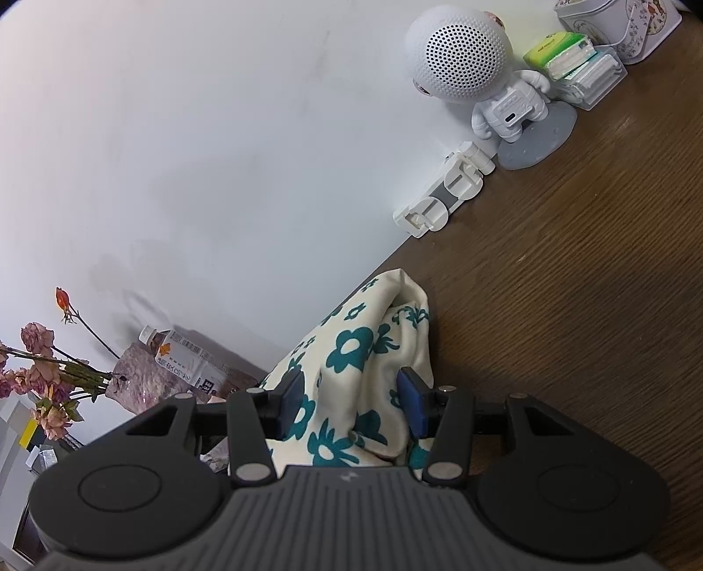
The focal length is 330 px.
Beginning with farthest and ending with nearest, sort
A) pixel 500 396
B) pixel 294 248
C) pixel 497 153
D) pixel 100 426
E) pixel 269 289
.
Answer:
1. pixel 100 426
2. pixel 269 289
3. pixel 294 248
4. pixel 497 153
5. pixel 500 396

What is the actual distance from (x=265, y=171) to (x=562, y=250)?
0.926 ft

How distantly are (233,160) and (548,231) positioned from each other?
0.980ft

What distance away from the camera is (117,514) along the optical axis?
0.117ft

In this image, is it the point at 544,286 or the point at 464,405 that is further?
the point at 544,286

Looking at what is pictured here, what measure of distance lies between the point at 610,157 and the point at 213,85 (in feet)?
1.105

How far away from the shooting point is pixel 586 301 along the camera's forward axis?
114mm

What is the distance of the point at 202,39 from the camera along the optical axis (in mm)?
221

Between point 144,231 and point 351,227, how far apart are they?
29.1 cm

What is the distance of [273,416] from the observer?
0.091 metres

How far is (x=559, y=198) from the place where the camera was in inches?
6.23

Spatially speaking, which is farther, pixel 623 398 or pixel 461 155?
pixel 461 155

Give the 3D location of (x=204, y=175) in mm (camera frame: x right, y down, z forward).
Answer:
(-164, -136, 323)

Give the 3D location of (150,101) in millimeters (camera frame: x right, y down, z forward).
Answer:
(-222, -217, 265)

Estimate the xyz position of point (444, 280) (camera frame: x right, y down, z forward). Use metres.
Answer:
(0.067, -0.012, 0.226)

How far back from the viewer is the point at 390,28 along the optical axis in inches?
8.16

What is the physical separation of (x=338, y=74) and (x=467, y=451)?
295 millimetres

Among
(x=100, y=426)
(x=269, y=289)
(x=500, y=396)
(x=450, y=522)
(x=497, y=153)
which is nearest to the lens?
(x=450, y=522)

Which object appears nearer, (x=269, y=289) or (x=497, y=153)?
(x=497, y=153)

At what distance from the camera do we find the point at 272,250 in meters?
0.377

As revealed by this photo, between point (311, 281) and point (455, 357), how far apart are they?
0.835 ft

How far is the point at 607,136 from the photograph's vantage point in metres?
0.136

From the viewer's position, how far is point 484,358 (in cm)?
15.3
